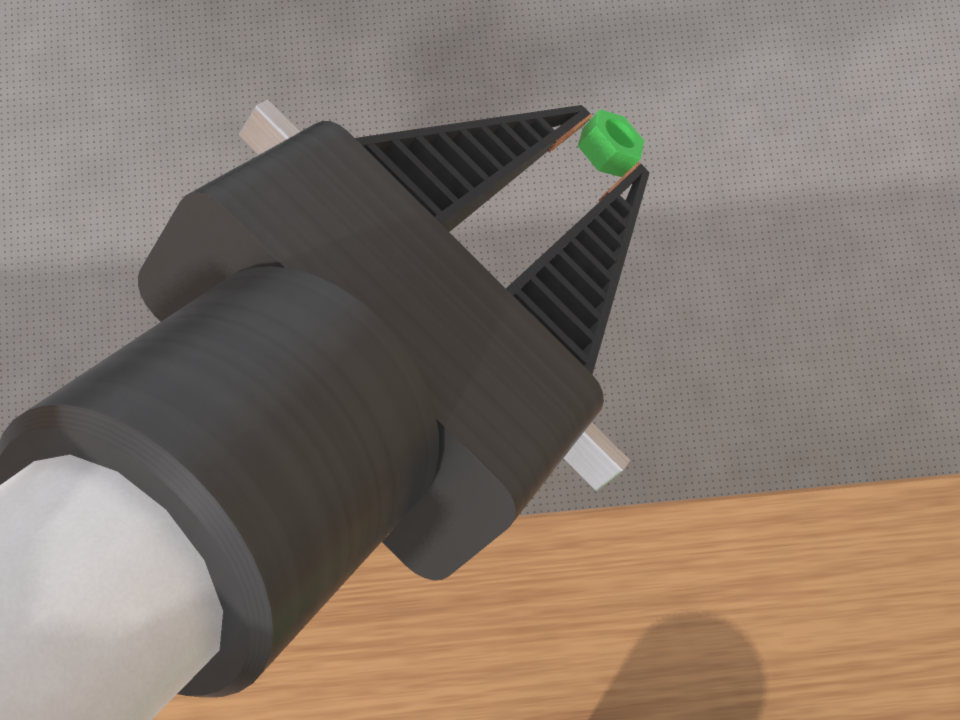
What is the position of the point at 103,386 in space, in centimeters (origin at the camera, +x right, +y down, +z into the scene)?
(-6.8, 0.5, 21.5)

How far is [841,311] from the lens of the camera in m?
1.540

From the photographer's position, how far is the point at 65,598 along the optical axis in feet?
0.615

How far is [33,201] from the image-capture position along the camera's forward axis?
1578mm

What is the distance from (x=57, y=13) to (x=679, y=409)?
994 mm

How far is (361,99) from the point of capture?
1598 mm

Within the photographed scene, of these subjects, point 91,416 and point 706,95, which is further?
point 706,95

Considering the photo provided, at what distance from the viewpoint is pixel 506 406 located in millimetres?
272

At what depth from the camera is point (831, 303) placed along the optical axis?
154.2cm

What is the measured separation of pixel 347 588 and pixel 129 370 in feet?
1.293

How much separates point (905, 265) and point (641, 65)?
1.433ft

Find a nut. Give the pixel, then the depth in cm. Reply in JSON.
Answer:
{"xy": [611, 143], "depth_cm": 39.3}

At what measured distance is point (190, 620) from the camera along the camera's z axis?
20.5cm

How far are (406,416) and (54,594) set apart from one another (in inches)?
3.19

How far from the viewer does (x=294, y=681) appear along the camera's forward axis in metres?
0.589

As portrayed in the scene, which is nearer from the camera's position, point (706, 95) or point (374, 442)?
point (374, 442)

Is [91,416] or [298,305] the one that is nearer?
[91,416]

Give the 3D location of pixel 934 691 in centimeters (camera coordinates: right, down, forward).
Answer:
(22.3, 16.3, 58.5)
